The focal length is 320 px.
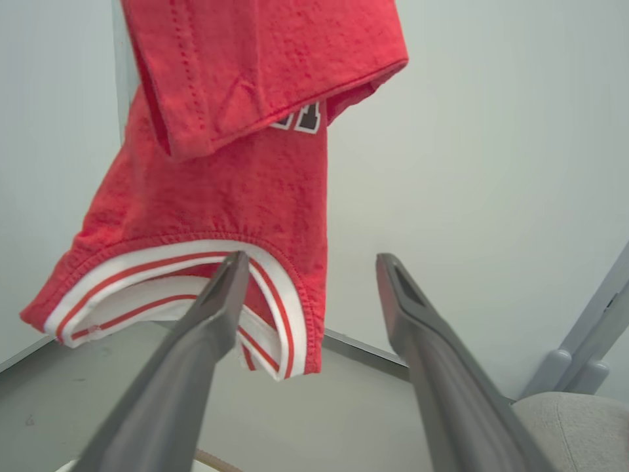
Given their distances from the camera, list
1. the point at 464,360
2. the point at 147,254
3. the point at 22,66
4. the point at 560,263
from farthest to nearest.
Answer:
1. the point at 560,263
2. the point at 22,66
3. the point at 147,254
4. the point at 464,360

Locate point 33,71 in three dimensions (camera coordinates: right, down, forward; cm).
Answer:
(-41.7, -24.5, 43.9)

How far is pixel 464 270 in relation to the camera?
62.6 centimetres

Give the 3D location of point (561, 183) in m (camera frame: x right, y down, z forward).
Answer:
(0.403, -0.085, 0.530)

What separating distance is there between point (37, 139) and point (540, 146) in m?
0.804

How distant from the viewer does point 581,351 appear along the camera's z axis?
0.607 metres

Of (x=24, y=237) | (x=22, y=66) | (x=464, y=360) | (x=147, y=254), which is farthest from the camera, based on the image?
(x=24, y=237)

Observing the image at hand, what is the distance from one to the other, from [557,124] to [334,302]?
0.523m

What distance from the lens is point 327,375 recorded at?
0.747 meters

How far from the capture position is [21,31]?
40.7cm

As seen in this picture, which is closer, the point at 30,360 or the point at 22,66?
the point at 22,66

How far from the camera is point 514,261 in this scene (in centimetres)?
59.3

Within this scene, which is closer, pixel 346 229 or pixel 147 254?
pixel 147 254

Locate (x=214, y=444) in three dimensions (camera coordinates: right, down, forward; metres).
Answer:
(-0.179, 0.375, 0.561)

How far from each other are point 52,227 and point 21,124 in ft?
0.596

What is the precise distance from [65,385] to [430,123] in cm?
84.8

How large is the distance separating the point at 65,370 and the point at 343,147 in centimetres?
72.5

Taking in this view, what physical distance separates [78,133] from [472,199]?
0.706m

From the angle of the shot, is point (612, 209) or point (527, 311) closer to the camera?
point (612, 209)

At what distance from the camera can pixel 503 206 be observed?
56.8 cm

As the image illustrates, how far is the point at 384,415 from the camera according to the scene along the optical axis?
26.98 inches

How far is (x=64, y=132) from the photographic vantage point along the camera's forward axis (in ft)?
1.680

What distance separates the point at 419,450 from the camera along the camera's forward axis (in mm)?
627
